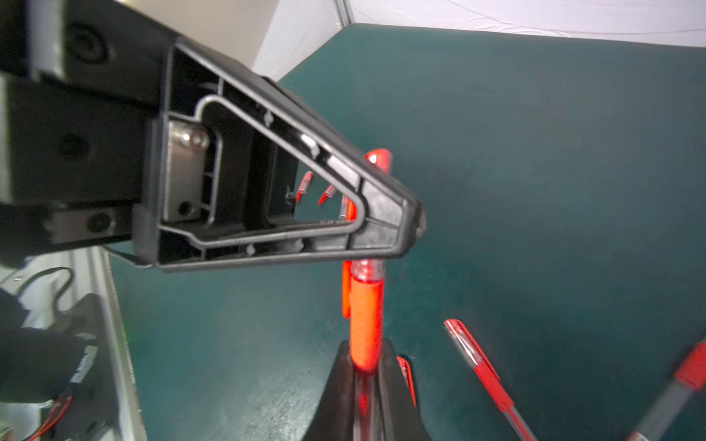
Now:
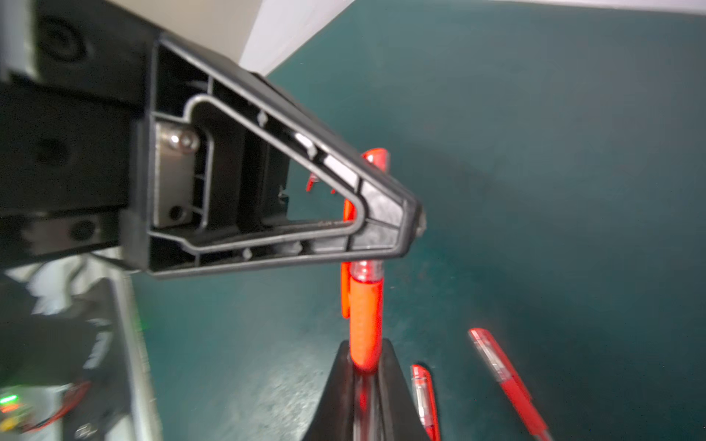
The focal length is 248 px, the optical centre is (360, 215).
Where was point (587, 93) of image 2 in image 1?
[543, 111]
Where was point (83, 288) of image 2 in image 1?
[70, 305]
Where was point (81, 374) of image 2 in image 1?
[66, 389]
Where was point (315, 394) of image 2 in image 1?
[302, 392]
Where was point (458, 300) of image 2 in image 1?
[435, 296]
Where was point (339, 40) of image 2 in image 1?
[325, 67]
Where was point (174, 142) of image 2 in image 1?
[186, 140]
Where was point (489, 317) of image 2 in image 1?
[464, 310]
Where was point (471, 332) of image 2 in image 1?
[446, 323]
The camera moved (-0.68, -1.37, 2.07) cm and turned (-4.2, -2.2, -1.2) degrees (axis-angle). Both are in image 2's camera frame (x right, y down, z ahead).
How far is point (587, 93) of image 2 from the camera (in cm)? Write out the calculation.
Match in image 1: (543, 111)
Lens distortion: small, but non-square pixels can throw off triangulation
Depth by eye ≈ 29.0 cm
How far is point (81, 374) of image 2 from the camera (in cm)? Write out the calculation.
Match in image 1: (66, 389)
Lens distortion: small, but non-square pixels can throw off triangulation
Depth by eye ≈ 26.5 cm
